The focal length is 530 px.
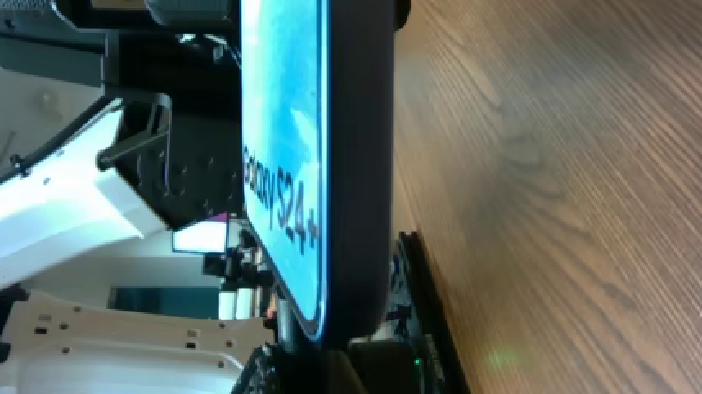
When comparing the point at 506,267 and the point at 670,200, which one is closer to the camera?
the point at 670,200

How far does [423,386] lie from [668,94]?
31.3 centimetres

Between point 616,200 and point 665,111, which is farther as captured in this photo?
point 616,200

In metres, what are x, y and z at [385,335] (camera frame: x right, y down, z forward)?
(0.034, 0.141, 0.547)

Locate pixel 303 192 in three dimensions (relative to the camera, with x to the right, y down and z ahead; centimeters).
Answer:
(-0.6, -0.1, 6.2)

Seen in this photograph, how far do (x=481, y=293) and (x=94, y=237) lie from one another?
0.287 metres

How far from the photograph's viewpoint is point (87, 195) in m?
0.267

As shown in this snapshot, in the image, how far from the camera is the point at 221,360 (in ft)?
1.329

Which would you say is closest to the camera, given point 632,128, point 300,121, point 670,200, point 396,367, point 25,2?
point 300,121

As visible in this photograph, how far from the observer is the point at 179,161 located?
246mm

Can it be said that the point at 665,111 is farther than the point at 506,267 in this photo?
No

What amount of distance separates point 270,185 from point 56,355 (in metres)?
0.371

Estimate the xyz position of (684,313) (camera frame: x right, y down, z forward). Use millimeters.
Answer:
(146, 51, 244)

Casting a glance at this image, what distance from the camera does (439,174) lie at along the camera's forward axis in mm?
507

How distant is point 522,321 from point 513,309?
1.3cm

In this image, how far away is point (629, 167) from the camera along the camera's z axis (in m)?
0.275

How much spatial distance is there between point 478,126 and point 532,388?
0.198 m

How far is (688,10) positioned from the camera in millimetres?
240

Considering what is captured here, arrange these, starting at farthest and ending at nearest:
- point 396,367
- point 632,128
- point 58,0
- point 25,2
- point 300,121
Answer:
1. point 396,367
2. point 632,128
3. point 25,2
4. point 58,0
5. point 300,121

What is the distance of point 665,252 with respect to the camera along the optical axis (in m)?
0.254

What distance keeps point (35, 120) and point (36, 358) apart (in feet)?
13.442

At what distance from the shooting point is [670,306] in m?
0.251

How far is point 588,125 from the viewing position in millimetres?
305
